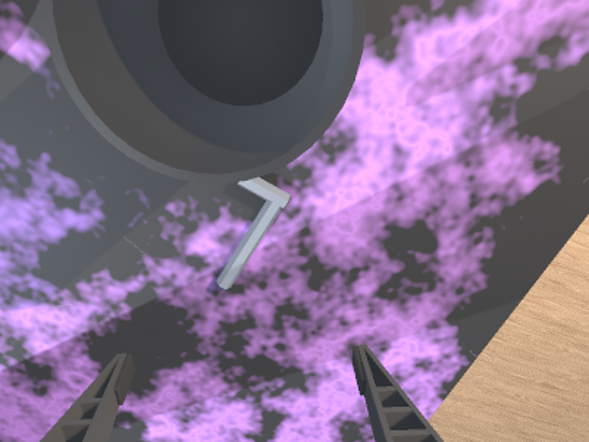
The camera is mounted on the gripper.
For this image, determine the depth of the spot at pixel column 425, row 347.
29.0 cm.
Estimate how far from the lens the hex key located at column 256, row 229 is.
24.3 cm.
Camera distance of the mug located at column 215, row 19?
20.4 cm.
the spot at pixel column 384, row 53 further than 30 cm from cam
No.
